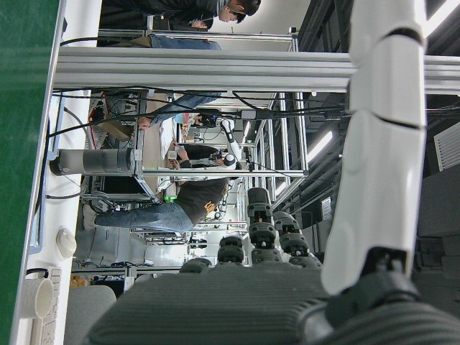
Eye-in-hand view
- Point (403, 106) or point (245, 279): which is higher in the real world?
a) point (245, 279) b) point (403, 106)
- b
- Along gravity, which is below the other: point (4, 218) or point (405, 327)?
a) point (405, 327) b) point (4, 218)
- b
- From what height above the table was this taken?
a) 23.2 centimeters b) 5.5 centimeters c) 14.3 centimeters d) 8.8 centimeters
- c
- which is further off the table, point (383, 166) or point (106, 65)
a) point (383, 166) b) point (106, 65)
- a
